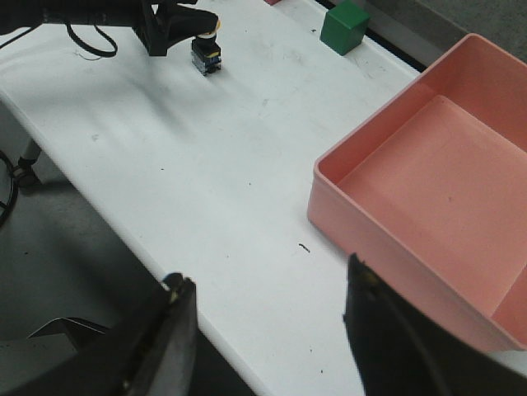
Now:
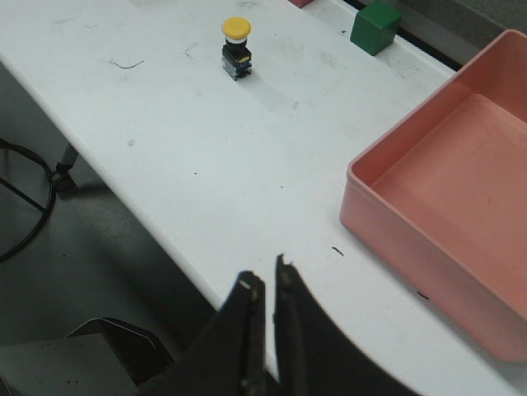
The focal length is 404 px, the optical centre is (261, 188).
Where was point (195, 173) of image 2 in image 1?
[162, 169]
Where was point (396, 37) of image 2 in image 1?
[364, 37]
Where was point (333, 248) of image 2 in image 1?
[300, 245]
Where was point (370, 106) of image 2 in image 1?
[339, 104]
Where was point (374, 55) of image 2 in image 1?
[343, 55]
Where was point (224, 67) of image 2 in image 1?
[193, 62]
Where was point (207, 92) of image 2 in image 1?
[175, 87]
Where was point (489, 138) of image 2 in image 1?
[451, 138]
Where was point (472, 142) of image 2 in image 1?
[435, 142]
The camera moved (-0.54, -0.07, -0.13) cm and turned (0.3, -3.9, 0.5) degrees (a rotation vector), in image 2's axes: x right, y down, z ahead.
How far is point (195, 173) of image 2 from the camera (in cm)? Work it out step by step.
Match in image 1: (162, 169)
Lens distortion: small
Corrected for the turn = (162, 169) rotated by (-0.3, 3.9, -0.5) degrees = (191, 172)
Disparity in x = 191 - 195 = -4 px, too small to triangulate
Depth by eye ≈ 49.8 cm
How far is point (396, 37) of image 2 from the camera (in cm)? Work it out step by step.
Match in image 1: (364, 37)
Lens distortion: small
Corrected for the turn = (364, 37) rotated by (-0.3, 3.9, -0.5) degrees = (392, 35)
Disparity in x = 392 - 396 = -4 px, too small to triangulate
Depth by eye ≈ 63.2 cm
